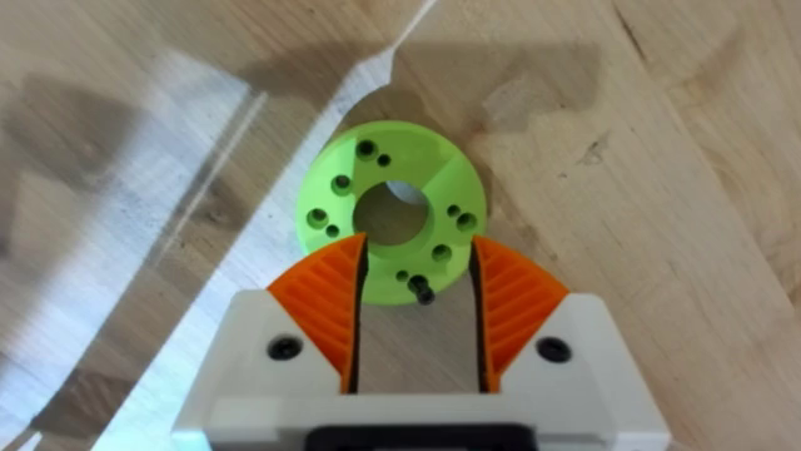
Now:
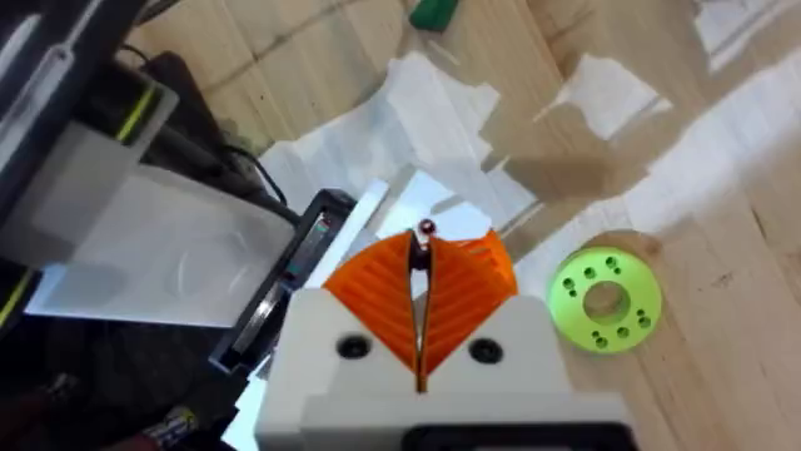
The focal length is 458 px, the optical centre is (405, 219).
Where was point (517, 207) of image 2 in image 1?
[222, 111]
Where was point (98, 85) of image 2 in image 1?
moved
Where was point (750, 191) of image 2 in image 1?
out of view
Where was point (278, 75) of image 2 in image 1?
out of view
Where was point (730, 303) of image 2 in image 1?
[610, 184]
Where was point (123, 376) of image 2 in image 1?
out of view
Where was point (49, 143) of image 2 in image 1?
out of view
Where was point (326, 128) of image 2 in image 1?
out of view
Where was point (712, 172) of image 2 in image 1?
out of view
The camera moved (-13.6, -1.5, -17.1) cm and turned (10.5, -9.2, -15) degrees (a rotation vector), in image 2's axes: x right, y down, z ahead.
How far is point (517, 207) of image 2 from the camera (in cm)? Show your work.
In image 1: (222, 111)
Lens distortion: small
Corrected for the turn = (222, 111) rotated by (-10.5, 9.2, 15) degrees = (327, 168)
Shift in x = 327 - 517 = -190 px
Pixels from centre = 327 - 405 = -78 px
Depth = (focal length * move right - pixels from centre * move ahead) / shift = (458 * (-13.6) - (-78) * (-17.1)) / (-190) = (-6228.8 - 1333.8) / (-190) = -7562.6 / (-190) = 39.8 cm
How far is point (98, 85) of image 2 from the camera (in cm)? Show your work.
In image 1: it moved, so can't triangulate
Depth ≈ 13.5 cm
